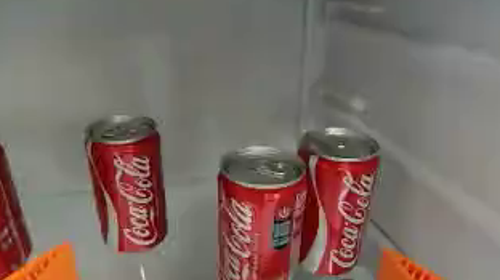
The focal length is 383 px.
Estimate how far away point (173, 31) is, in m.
0.390
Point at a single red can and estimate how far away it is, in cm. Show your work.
Position in the image: (129, 192)
Endpoints: (120, 115), (132, 252)
Size in pixels = √((132 - 120)² + (252 - 115)²) = 138 px
Actual size ≈ 11.4 cm
Distance from the camera = focal length × actual size / size in pixels = 383 × 11.4 / 138 = 31.6 cm
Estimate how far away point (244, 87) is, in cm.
43.3
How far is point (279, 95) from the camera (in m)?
0.447
